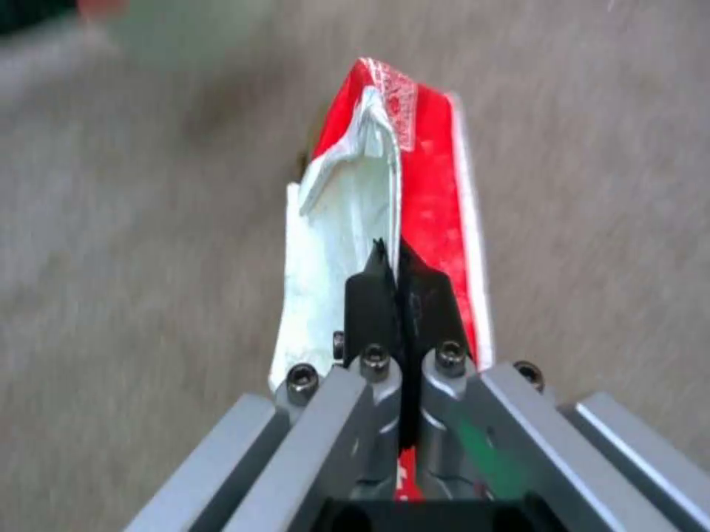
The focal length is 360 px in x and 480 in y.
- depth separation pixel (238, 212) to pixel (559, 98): 10cm
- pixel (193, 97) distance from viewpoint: 44cm
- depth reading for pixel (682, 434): 33cm
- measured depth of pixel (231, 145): 42cm
